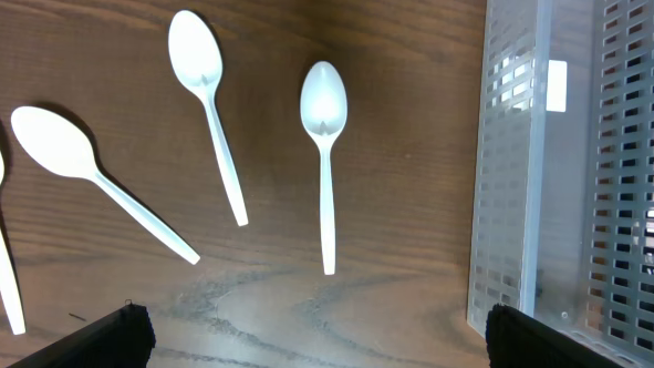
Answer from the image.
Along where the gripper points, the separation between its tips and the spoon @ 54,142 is 18.8 centimeters.
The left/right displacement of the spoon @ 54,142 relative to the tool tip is 19.6 centimeters left.
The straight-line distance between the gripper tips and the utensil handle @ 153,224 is 22.5 centimeters.
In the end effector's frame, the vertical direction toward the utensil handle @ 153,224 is down.
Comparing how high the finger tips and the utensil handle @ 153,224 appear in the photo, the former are lower.
